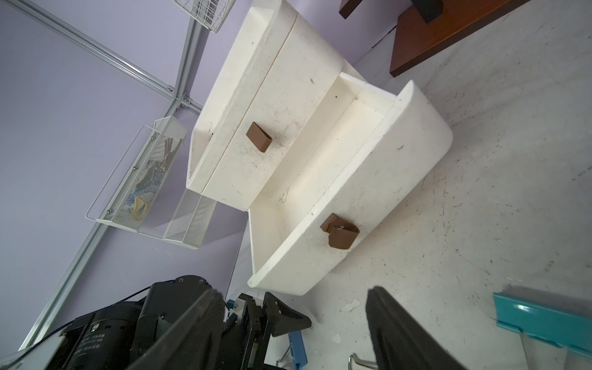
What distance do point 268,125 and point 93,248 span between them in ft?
2.092

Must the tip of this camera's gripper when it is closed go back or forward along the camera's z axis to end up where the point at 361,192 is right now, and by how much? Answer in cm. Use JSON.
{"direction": "forward", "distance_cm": 10.6}

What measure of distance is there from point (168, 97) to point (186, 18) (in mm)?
310

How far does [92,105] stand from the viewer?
649 millimetres

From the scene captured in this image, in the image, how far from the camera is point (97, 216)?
0.600m

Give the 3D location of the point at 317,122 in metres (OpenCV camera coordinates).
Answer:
(0.041, -0.089, 0.339)

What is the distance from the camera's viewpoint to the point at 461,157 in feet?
0.850

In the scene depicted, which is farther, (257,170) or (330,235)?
(257,170)

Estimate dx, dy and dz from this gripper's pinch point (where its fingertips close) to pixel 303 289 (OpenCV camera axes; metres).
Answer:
(0.014, 0.079, 0.174)

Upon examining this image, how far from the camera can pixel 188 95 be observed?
0.790m

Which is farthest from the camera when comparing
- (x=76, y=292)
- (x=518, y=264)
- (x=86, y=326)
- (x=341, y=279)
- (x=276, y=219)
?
(x=76, y=292)

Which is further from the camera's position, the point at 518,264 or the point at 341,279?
the point at 341,279

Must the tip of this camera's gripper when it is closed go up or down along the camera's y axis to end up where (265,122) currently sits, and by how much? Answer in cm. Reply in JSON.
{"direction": "up", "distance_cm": 12.4}

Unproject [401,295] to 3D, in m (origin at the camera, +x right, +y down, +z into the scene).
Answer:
(0.133, 0.130, 0.253)

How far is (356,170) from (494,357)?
7.41 inches

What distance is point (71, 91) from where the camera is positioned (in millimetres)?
626

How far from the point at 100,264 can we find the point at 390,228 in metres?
0.755

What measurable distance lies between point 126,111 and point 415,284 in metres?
0.898

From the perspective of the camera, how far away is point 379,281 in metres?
0.282

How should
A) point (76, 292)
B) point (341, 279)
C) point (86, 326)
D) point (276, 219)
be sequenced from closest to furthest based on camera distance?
point (86, 326) → point (341, 279) → point (276, 219) → point (76, 292)

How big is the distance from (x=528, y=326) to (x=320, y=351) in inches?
9.71

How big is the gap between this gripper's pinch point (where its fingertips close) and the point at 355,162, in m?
0.128

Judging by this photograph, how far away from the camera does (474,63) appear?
293mm

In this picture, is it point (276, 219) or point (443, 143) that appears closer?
point (443, 143)

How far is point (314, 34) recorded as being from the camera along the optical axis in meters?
0.248

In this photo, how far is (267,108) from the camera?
26.8 centimetres

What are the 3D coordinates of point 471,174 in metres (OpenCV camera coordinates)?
(0.210, -0.007, 0.243)
